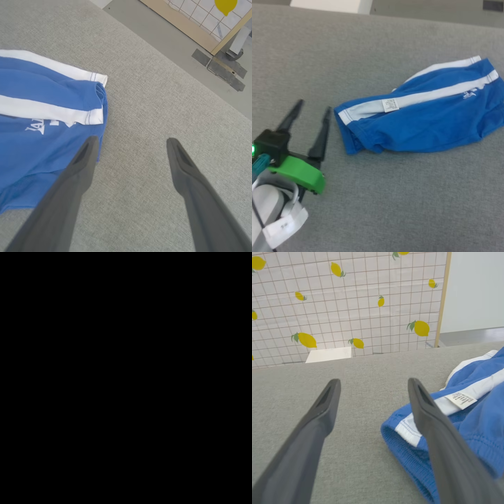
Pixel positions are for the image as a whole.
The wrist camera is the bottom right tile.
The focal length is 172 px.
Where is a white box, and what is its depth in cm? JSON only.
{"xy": [329, 354], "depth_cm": 86.6}
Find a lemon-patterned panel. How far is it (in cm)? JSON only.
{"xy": [312, 304], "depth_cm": 78.1}
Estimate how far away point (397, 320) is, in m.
0.847
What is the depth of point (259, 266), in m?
0.679
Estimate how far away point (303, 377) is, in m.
0.353
